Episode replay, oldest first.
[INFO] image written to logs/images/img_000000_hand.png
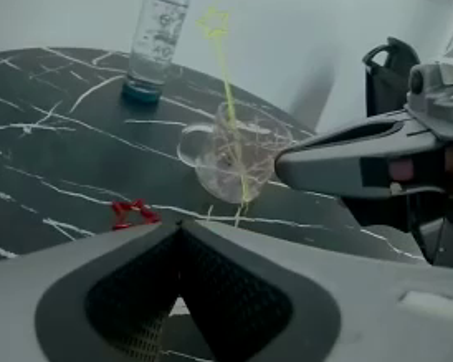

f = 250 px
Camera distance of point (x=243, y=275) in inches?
3.2 inches
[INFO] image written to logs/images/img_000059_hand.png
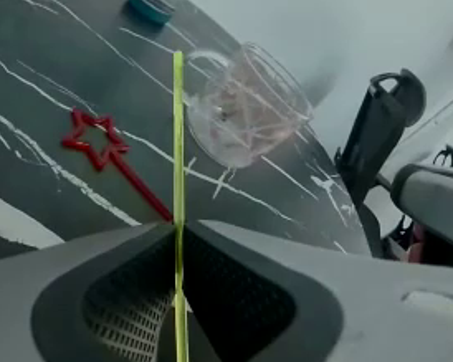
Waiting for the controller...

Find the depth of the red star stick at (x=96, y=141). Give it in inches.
5.8 inches
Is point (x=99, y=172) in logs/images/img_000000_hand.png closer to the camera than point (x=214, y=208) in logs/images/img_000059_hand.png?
No
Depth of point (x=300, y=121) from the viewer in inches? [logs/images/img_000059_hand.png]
8.1 inches
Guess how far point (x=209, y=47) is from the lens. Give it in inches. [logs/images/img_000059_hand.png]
14.6 inches
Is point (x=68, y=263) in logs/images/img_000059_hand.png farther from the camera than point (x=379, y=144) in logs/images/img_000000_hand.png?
No
